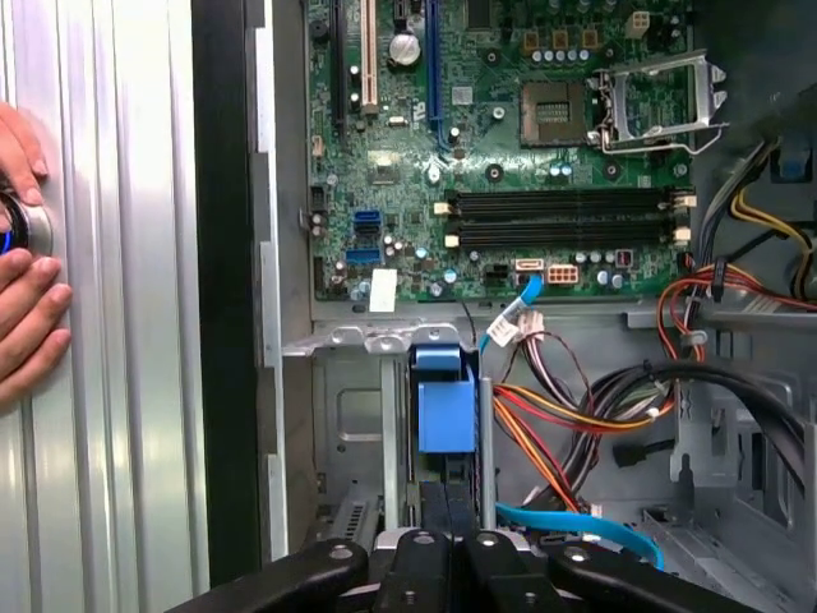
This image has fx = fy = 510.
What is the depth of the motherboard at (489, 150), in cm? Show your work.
Physical size: about 23.9 cm
Endpoints: (310, 150), (687, 150)
Size in the image = 687 - 310 = 377 px
Distance = focal length * physical size / size in the image = 510 * 23.9 / 377 = 32.3 cm
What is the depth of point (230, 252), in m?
0.173
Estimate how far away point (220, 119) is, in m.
0.172
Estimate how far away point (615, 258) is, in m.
0.315
